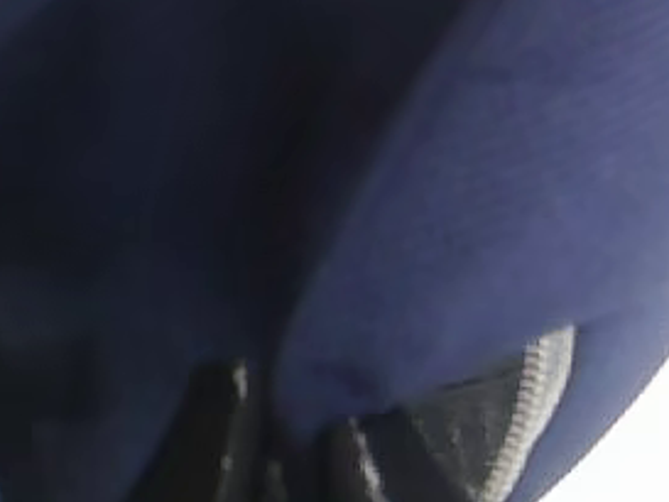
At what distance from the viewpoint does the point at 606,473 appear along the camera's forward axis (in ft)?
1.251

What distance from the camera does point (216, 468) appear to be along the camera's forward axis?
0.096 m

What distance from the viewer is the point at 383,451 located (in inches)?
3.92

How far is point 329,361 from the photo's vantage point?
106mm
